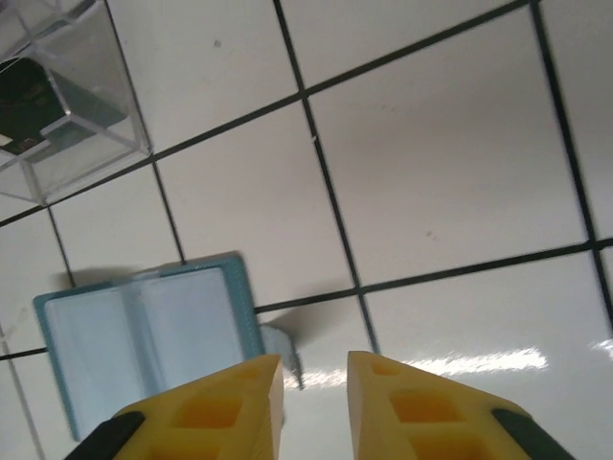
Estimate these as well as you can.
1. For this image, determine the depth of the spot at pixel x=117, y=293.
about 24.4 cm
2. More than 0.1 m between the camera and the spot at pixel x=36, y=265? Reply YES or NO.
YES
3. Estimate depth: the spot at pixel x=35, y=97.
about 19.2 cm
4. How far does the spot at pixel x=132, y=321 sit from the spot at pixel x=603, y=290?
about 24.7 cm
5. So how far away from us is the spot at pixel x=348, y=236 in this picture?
about 18.6 cm
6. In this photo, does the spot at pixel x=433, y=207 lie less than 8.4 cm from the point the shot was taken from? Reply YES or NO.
NO
